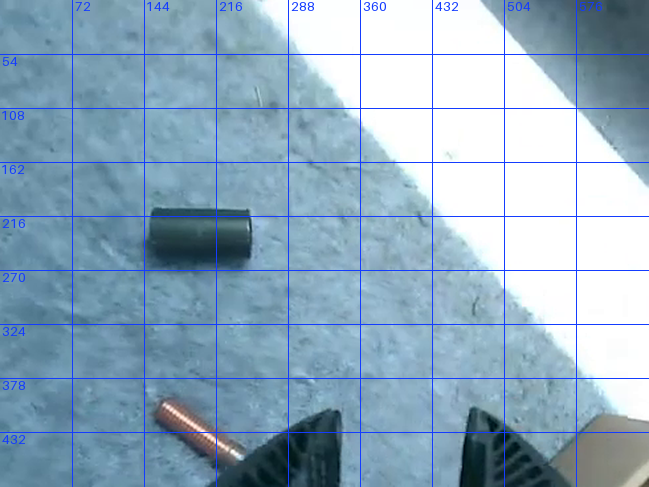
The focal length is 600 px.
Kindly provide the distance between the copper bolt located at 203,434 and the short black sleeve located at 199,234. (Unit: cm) Approximately 7.2 centimetres.
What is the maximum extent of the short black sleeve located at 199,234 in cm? It measures roughly 3.5 centimetres.
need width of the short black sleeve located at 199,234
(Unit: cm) Around 1.9 centimetres across.
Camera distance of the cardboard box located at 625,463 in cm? 21.1 centimetres from the camera.
